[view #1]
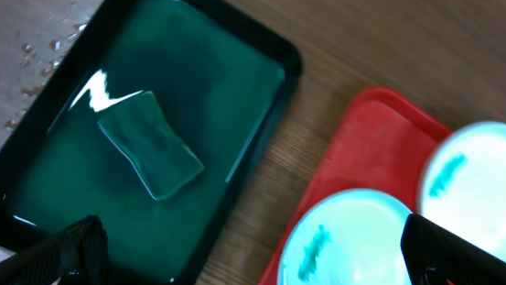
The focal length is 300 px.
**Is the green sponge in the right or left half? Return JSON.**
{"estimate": "left"}

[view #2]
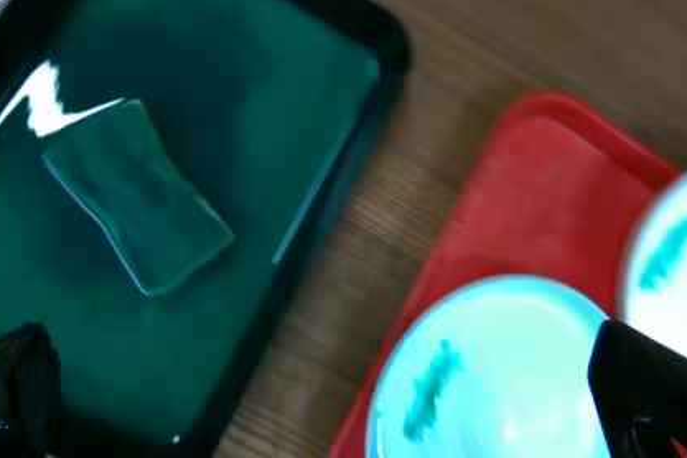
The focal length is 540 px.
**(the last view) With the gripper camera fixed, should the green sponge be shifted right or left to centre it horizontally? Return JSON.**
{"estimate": "right"}

